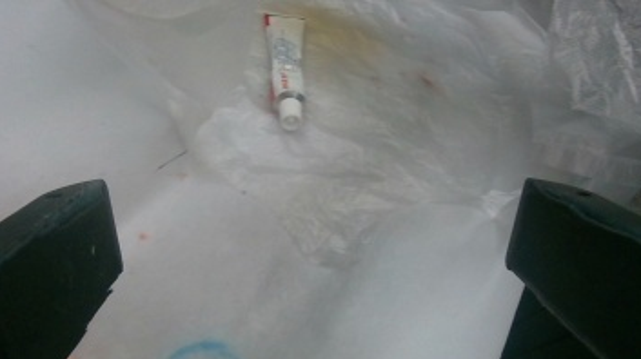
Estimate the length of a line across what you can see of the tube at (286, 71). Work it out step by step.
Actual size ~ 2.2 cm
Edges: (271, 71), (302, 71)
Size in the image = 302 - 271 = 31 px
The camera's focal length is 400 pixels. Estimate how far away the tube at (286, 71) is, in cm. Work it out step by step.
Distance = focal length * actual size / size in the image = 400 * 2.2 / 31 = 28.4 cm
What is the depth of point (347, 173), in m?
0.247
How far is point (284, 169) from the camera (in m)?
0.241
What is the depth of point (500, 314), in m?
0.212
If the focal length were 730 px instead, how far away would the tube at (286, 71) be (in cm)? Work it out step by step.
Distance = focal length * actual size / size in the image = 730 * 2.2 / 31 = 51.8 cm
